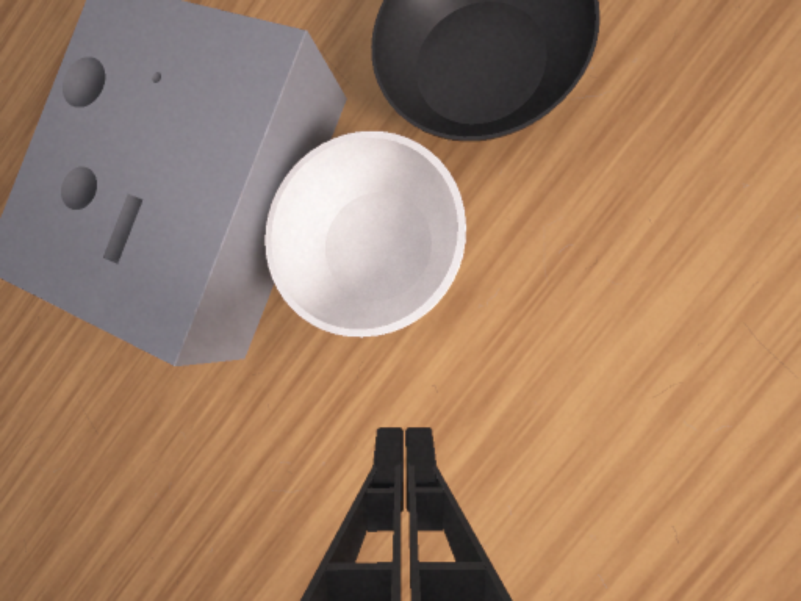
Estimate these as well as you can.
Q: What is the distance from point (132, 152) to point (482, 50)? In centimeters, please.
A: 16.0 cm.
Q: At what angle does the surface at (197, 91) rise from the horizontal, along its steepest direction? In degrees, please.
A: 0°.
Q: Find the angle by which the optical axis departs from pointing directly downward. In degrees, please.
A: 13°.
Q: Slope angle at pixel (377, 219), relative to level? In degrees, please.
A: 0°.
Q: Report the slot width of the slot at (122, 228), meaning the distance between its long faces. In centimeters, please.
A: 0.8 cm.
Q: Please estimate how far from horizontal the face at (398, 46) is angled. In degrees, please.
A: 46°.
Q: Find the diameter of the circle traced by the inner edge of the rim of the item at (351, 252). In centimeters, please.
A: 7.8 cm.
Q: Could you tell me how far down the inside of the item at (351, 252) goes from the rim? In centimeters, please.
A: 2.5 cm.
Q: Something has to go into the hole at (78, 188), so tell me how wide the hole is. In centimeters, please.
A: 1.9 cm.
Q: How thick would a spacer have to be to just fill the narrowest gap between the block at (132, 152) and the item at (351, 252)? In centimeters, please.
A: 0.4 cm.
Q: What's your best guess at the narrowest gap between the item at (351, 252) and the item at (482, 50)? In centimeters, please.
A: 0.9 cm.
